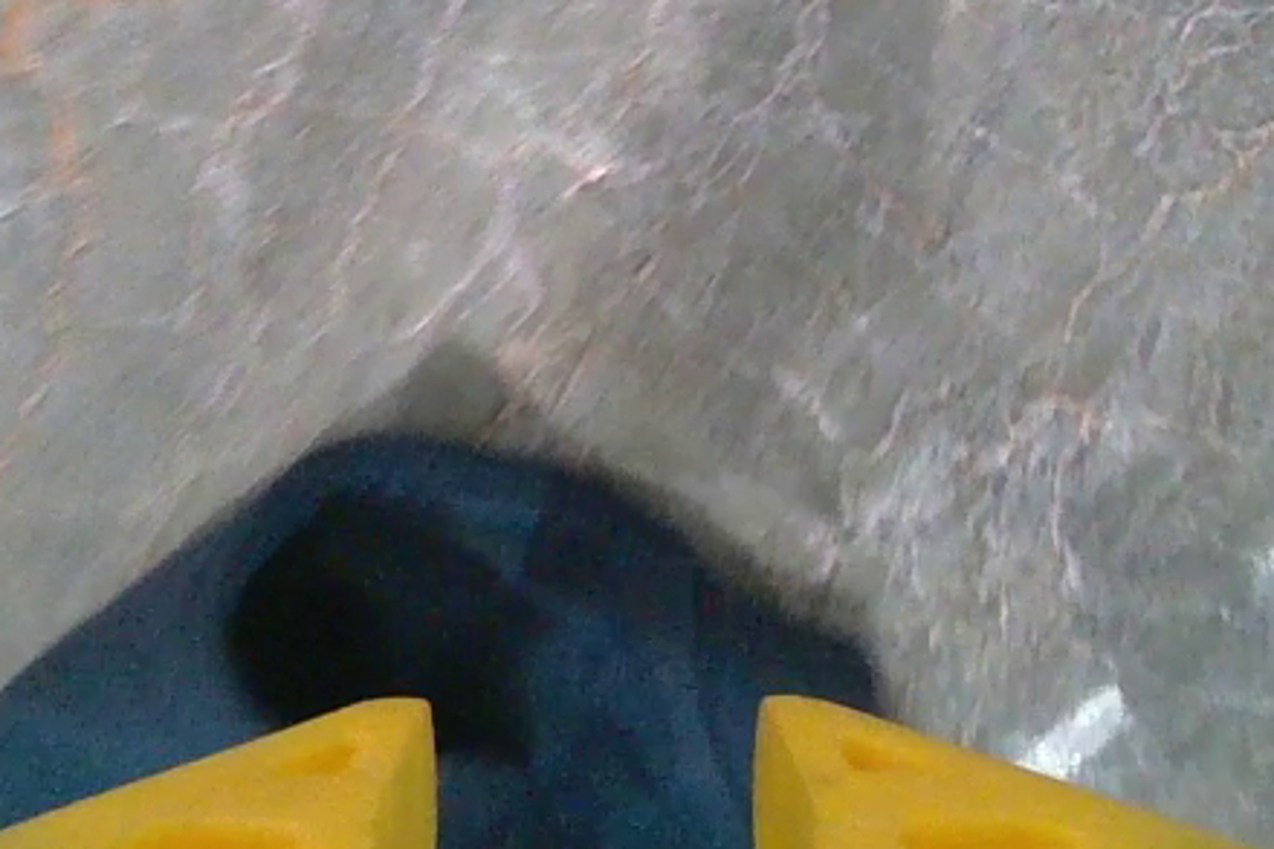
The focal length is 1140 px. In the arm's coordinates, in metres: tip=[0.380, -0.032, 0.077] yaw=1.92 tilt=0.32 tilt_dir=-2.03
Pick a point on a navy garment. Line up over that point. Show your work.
Navy garment: at (592, 670)
Spot straight below the gripper: (699, 488)
Error right in the picture ≈ -0.013 m
Error up in the picture ≈ -0.025 m
Picture right, in the arm's axes = (cos(yaw), sin(yaw)) = (cos(1.92), sin(1.92)) = (-0.342, 0.940)
Picture up, in the arm's axes = (-sin(yaw), cos(yaw)) = (-0.940, -0.342)
Move = error right × picture right + error up × picture up = -0.013 × (-0.342, 0.940) + (-0.025) × (-0.940, -0.342) = (0.028, -0.004) m
New position = tip + move = (0.380, -0.032) + (0.028, -0.004) = (0.408, -0.036) m
Length of the move = √(0.028² + (-0.004)²) = 0.028 m
Lined up already (within 0.02 m)? 0.028 ≥ 0.02, so no
